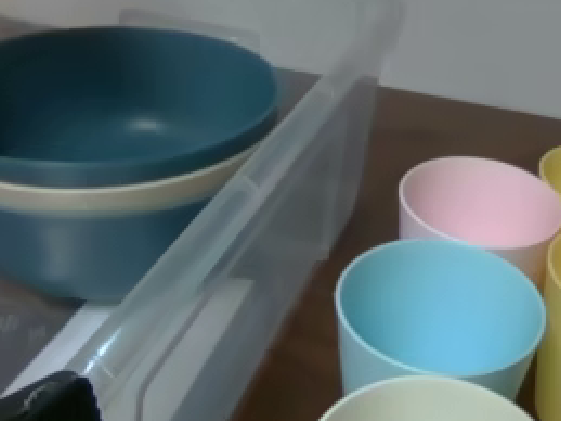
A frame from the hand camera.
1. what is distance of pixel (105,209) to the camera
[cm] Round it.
about 31 centimeters
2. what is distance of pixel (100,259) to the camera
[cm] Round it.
about 33 centimeters
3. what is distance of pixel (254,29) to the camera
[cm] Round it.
about 43 centimeters
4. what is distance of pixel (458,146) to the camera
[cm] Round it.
about 53 centimeters
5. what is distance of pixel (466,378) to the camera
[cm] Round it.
about 22 centimeters
